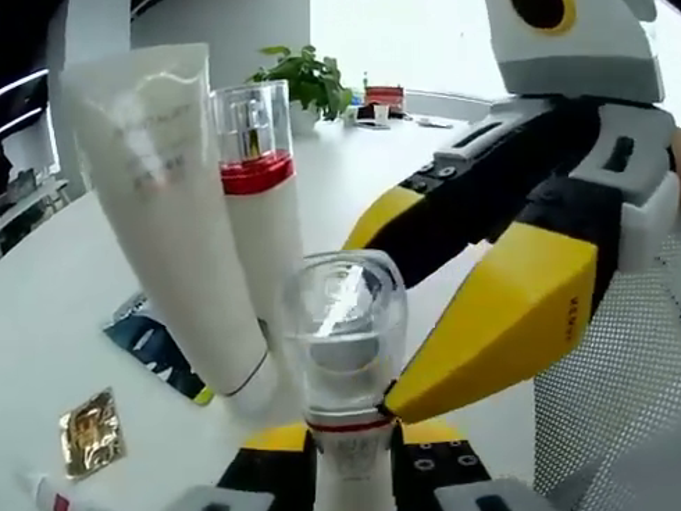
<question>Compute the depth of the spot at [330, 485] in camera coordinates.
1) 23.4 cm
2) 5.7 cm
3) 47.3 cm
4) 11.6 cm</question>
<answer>4) 11.6 cm</answer>
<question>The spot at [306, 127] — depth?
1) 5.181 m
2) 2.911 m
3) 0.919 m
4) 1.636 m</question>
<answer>3) 0.919 m</answer>
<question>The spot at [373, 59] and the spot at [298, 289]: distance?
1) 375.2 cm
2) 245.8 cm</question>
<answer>2) 245.8 cm</answer>
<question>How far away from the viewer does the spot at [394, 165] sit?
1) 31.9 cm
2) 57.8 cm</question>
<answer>2) 57.8 cm</answer>
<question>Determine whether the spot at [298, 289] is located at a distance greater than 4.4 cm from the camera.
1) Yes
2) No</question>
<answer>1) Yes</answer>
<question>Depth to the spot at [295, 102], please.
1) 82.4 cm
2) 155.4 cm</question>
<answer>1) 82.4 cm</answer>
